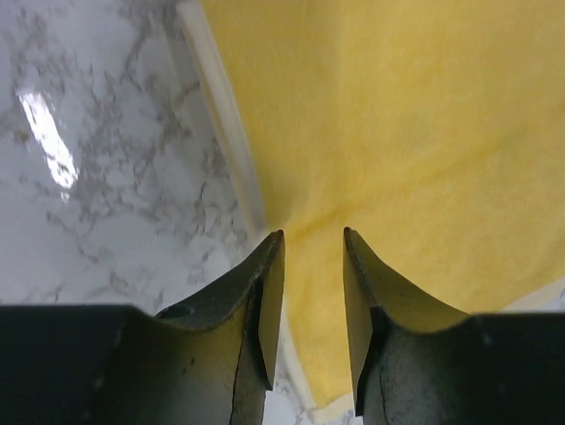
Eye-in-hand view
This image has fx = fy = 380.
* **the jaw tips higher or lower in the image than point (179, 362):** higher
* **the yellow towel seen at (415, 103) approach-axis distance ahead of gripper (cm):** 6.7
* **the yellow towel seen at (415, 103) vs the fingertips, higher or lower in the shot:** higher
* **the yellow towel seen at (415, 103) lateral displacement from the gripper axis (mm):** right 49
